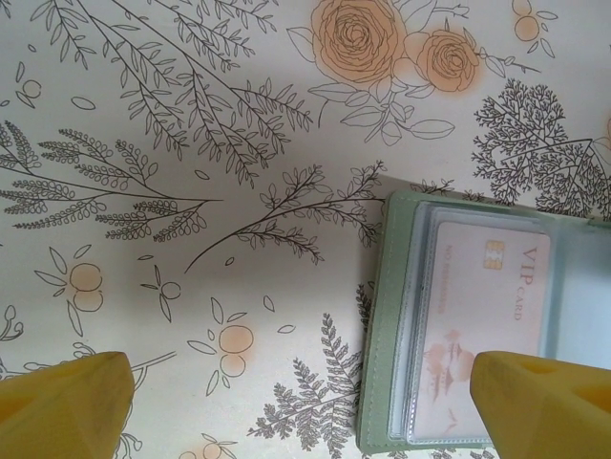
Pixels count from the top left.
[request] What's the depth to the spot at [179, 404]? Report lengths in cm. Reply in plain English.
[reply] Depth: 13.8 centimeters.
[request] Tell me the distance from the viewpoint to the spot at [370, 72]. Report lengths in cm. Reply in plain English.
[reply] Looks like 15.1 centimeters.
[request] Report the depth value at the spot at [353, 250]. Report lengths in cm. Reply in plain English.
[reply] 15.1 centimeters or so.
[request] Estimate the camera's range to the spot at [551, 258]. Report lengths in cm. Reply in plain English.
[reply] 15.8 centimeters from the camera.
[request] What is the distance between the spot at [551, 258] and the spot at [370, 72], measured point to point? Report lengths in cm. Reply in plain English.
[reply] Around 11.0 centimeters.
